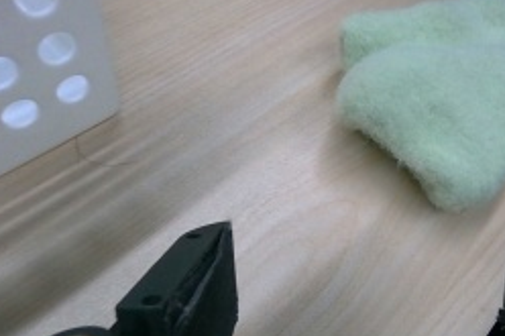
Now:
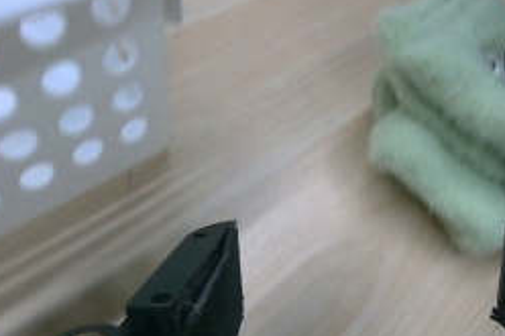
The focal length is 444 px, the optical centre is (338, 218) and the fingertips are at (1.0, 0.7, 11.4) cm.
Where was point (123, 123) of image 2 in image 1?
[57, 82]
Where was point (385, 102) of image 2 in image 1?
[354, 54]
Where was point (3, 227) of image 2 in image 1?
out of view
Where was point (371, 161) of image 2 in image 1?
[338, 116]
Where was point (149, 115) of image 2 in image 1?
[90, 73]
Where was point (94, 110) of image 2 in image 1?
[17, 65]
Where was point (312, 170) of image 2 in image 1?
[279, 131]
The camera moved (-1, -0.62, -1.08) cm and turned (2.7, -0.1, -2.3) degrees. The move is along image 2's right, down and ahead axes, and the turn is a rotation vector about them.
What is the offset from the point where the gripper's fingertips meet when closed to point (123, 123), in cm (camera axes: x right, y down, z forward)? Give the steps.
Same point in image 1: (57, 82)
Lens distortion: small
With the camera's turn undone = (57, 82) rotated by (-2.7, 0.1, 2.3) degrees = (67, 94)
Shift in x = 67 - 123 = -56 px
Pixels from centre = 67 - 338 = -271 px
Depth = (focal length × move right - pixels from centre × move ahead) / shift = (444 × (-1) - (-271) × (-1.08)) / (-56) = (-444 - 292.68) / (-56) = -736.68 / (-56) = 13.2 cm
Right of the camera = (x - centre x) × depth / focal length = (123 - 338) × 13.2 / 444 = -6.4 cm
Down from the camera = (y - centre y) × depth / focal length = (123 - 218) × 13.2 / 444 = -2.8 cm
Offset = (right, down, depth) - fingertips = (-6.4, -2.8, 13.2) - (1.0, 0.7, 11.4) = (-7.4, -3.5, 1.8) cm
Would closing now pinch that exact spot? no
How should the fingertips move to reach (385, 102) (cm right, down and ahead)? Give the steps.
Same point in image 1: (354, 54)
Lens distortion: small
With the camera's turn undone = (354, 54) rotated by (-2.7, 0.1, 2.3) degrees = (361, 78)
Shift in x = 361 - 385 = -24 px
Pixels from centre = 361 - 338 = 23 px
Depth = (focal length × move right - pixels from centre × move ahead) / shift = (444 × (-1) - 23 × (-1.08)) / (-24) = (-444 - (-24.84)) / (-24) = -419.16 / (-24) = 17.5 cm
Right of the camera = (x - centre x) × depth / focal length = (385 - 338) × 17.5 / 444 = 1.9 cm
Down from the camera = (y - centre y) × depth / focal length = (102 - 218) × 17.5 / 444 = -4.6 cm
Offset = (right, down, depth) - fingertips = (1.9, -4.6, 17.5) - (1.0, 0.7, 11.4) = (0.9, -5.3, 6.1) cm
Would closing now pinch that exact spot? no
